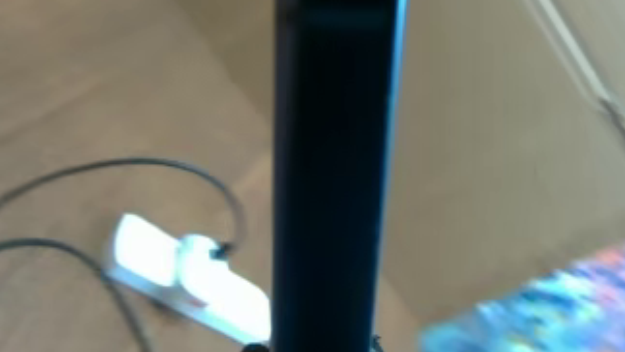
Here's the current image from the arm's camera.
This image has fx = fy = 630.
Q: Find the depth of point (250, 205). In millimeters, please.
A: 832
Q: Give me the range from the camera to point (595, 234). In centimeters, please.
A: 100.7
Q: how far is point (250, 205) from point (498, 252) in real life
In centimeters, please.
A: 44.6
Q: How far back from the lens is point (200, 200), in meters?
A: 0.741
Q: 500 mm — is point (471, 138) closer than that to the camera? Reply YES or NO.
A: NO
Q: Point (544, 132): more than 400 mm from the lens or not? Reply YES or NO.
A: YES
